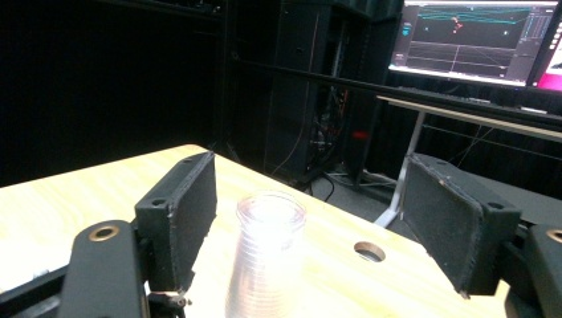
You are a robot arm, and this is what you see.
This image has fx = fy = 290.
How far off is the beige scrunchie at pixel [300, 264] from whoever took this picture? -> Not in frame.
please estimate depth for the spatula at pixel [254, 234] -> Can't see any spatula.
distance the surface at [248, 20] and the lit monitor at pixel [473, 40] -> 118.0 cm.
